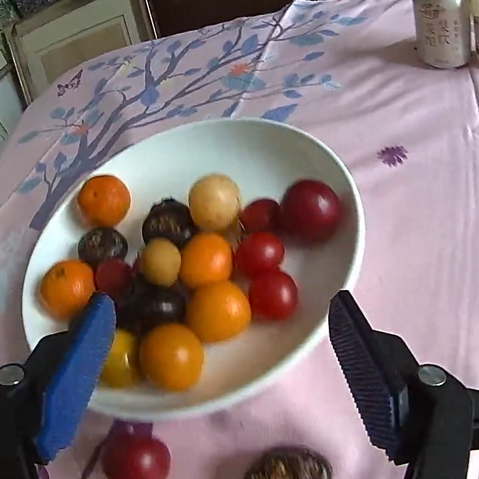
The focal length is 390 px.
The breadth of the red fruit located at 310,207 is about 39 millimetres.
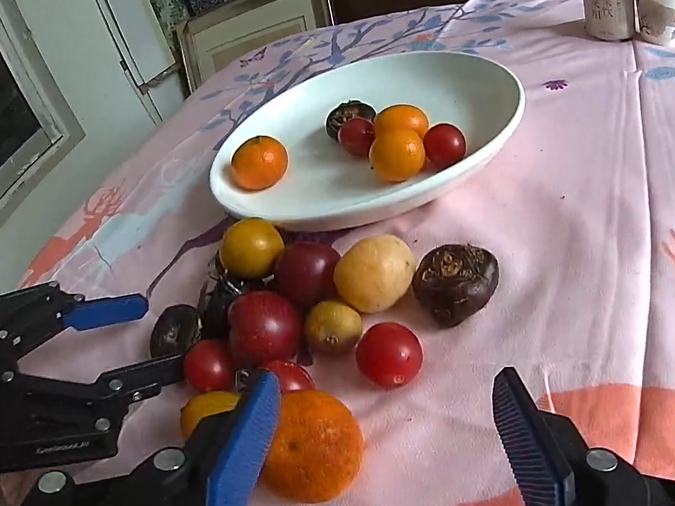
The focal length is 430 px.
The breadth of the red tomato located at 391,356 is about 29 millimetres.
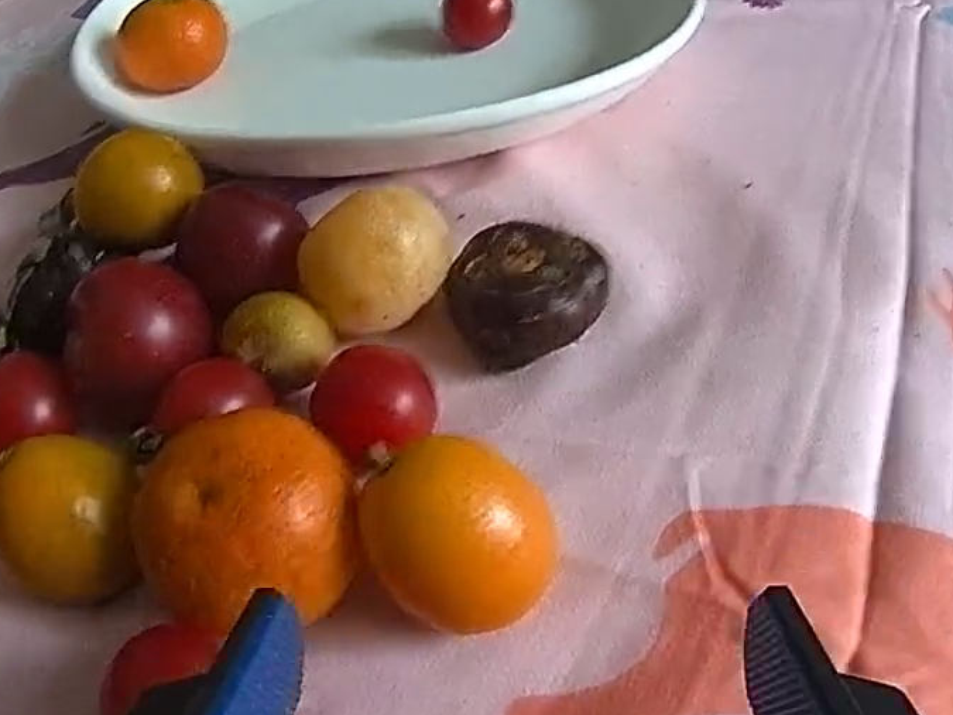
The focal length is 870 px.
The breadth of the yellow fruit located at 376,257 is about 39 millimetres.
